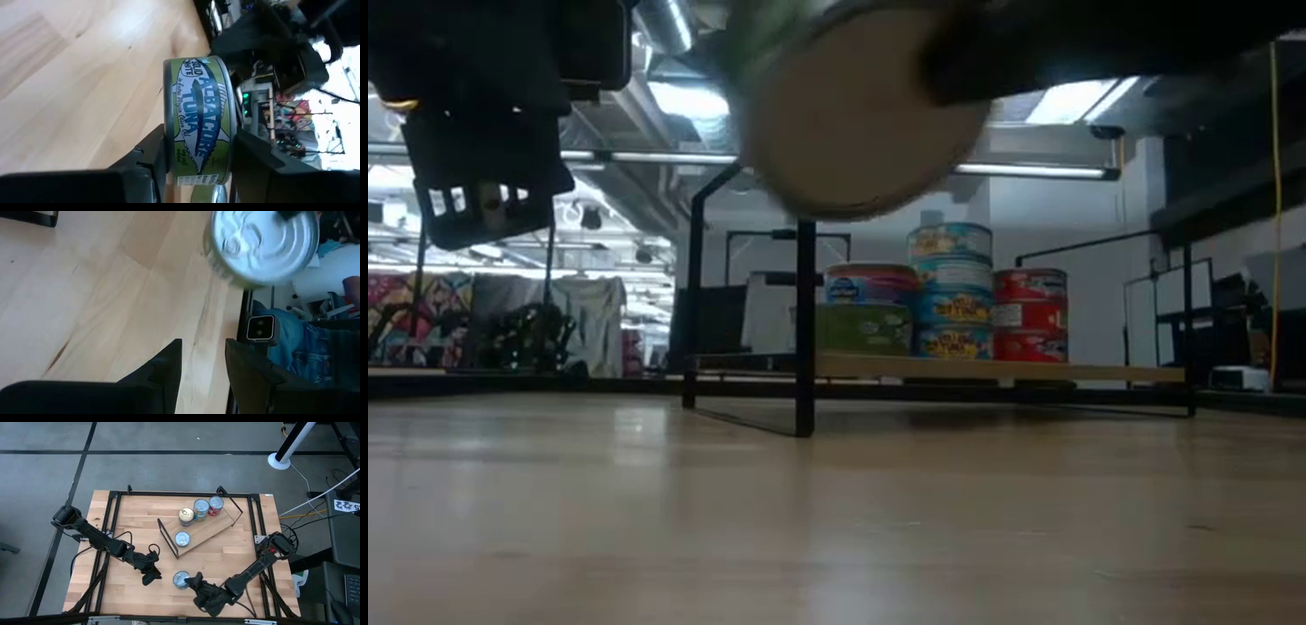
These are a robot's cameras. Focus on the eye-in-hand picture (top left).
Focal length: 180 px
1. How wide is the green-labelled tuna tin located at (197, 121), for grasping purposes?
About 1.3 inches.
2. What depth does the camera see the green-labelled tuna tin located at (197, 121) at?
About 3.4 inches.
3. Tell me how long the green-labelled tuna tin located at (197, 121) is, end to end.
About 2.6 inches.
